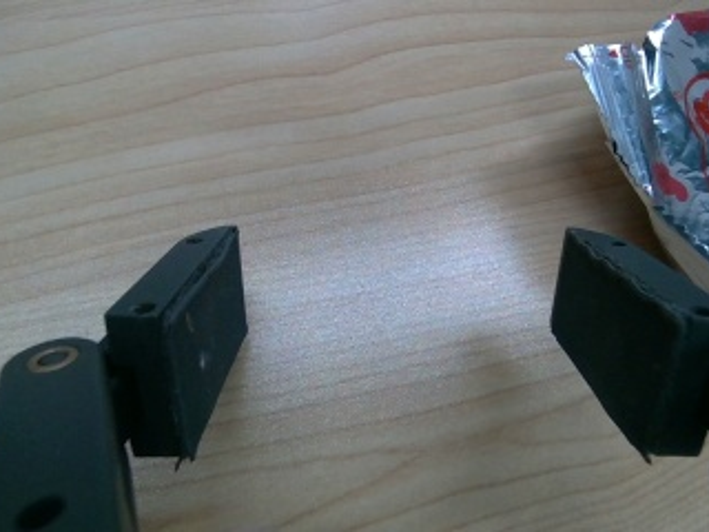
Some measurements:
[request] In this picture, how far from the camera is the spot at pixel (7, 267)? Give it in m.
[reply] I'd say 0.113 metres.
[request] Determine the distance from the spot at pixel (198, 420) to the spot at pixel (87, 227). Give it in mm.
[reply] Roughly 68 millimetres in a straight line.
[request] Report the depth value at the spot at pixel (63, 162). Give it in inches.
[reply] Roughly 4.9 inches.
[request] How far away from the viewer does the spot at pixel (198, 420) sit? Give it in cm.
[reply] It's roughly 7.6 centimetres from the lens.
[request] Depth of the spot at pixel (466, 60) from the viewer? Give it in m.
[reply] The depth is 0.154 metres.
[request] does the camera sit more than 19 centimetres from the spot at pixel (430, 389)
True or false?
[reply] False.
